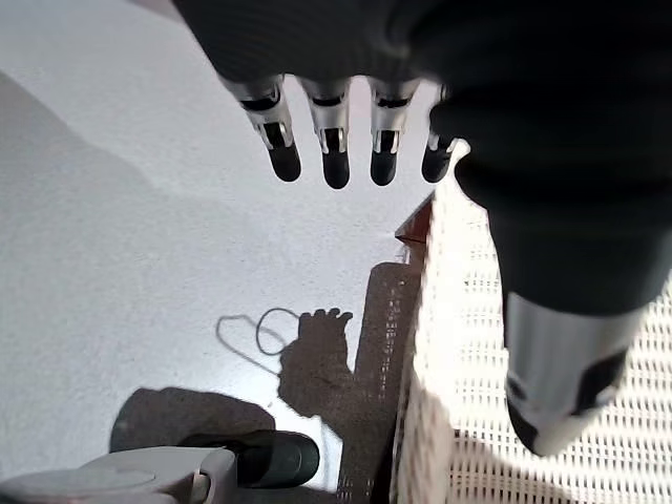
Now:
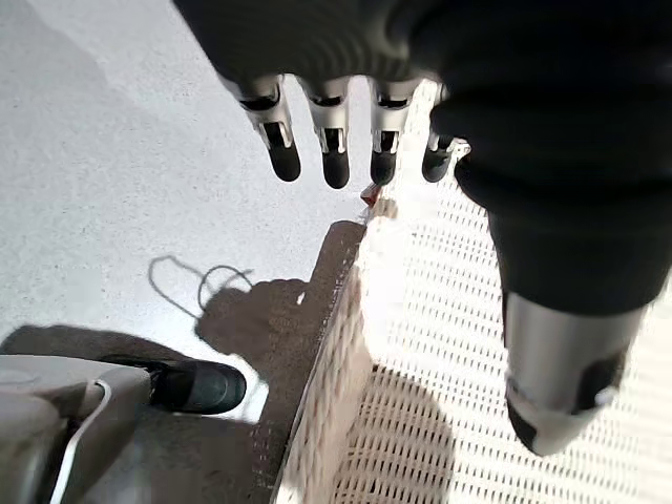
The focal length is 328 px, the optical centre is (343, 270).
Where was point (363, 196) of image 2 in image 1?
[398, 235]
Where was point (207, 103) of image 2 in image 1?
[238, 181]
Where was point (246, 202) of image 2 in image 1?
[288, 264]
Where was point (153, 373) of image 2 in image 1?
[235, 452]
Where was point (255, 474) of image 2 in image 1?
out of view
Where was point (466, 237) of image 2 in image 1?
hidden
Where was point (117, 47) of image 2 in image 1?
[153, 150]
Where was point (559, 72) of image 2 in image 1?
on the gripper
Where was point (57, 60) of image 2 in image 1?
[104, 172]
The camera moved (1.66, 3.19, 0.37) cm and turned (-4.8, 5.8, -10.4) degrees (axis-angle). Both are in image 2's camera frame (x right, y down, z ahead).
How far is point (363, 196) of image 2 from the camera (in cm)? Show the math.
In image 1: (398, 235)
Lens distortion: small
Without the rotation = (398, 235) rotated by (4.8, -5.8, 10.4) degrees = (373, 215)
Parallax in y = 215 - 196 = 19 px
Pixels from centre = 215 - 270 = -55 px
Depth = (focal length × move down - pixels from centre × move ahead) / parallax = (328 × 3.19 - (-55) × 0.37) / 19 = (1046.32 - (-20.35)) / 19 = 1066.67 / 19 = 56.1 cm
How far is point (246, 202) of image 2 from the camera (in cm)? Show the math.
In image 1: (288, 264)
Lens distortion: small
Without the rotation = (288, 264) rotated by (4.8, -5.8, 10.4) degrees = (257, 223)
Parallax in y = 223 - 202 = 21 px
Pixels from centre = 223 - 270 = -47 px
Depth = (focal length × move down - pixels from centre × move ahead) / parallax = (328 × 3.19 - (-47) × 0.37) / 21 = (1046.32 - (-17.39)) / 21 = 1063.71 / 21 = 50.7 cm
